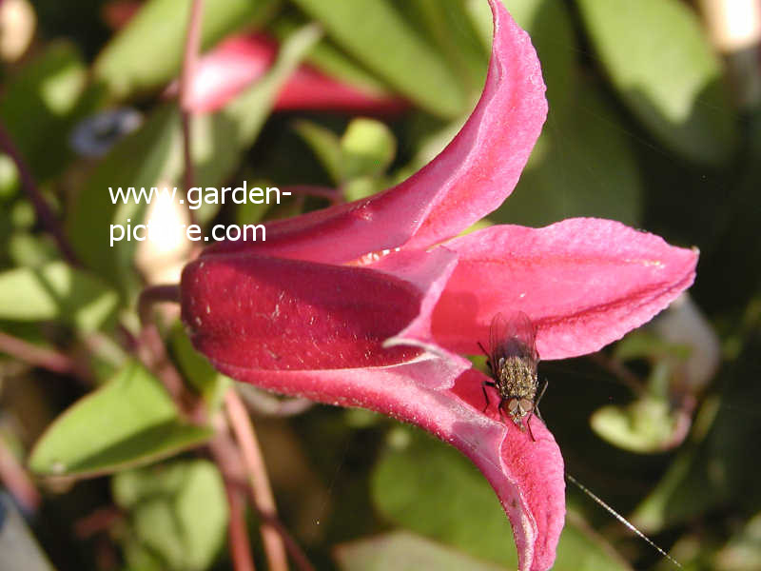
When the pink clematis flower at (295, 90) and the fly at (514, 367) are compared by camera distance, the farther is the pink clematis flower.
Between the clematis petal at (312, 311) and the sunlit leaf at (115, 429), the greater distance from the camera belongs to the sunlit leaf.
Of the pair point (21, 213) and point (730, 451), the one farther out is point (21, 213).
